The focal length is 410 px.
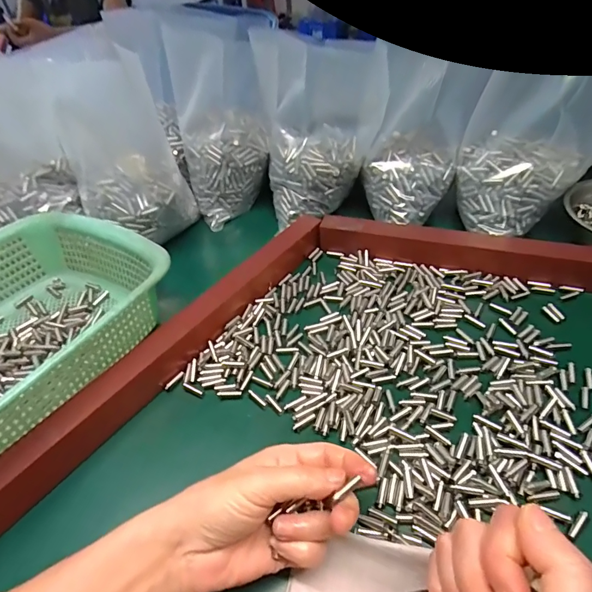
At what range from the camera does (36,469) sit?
0.933 feet

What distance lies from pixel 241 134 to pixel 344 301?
0.263 m

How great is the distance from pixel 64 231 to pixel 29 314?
0.095 m

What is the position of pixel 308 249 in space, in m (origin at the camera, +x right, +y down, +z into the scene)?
(0.015, -0.055, 0.481)

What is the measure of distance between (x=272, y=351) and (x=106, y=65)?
33.7 cm

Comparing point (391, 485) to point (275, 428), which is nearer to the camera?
point (391, 485)

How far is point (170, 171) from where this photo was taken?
19.14 inches

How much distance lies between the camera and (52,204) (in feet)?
1.564

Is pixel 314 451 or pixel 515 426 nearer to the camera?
pixel 314 451

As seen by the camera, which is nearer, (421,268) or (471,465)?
(471,465)

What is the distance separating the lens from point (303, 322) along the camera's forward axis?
408 mm

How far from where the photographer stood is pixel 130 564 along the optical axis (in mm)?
217

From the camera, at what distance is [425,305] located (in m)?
0.407

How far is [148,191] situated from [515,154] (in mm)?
412

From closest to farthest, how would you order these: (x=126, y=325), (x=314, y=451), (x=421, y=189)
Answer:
(x=314, y=451) → (x=126, y=325) → (x=421, y=189)

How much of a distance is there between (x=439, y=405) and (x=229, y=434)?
0.170m

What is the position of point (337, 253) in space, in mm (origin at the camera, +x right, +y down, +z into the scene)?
(49, -51, 483)

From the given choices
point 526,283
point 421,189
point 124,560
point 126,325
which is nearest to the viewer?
point 124,560

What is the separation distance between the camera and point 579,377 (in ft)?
1.105

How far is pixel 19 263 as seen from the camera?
1.466ft

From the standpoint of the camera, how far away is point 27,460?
281 millimetres

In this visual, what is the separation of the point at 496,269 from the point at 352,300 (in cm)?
15.6

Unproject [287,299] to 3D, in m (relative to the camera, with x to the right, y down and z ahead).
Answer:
(-0.010, 0.004, 0.431)
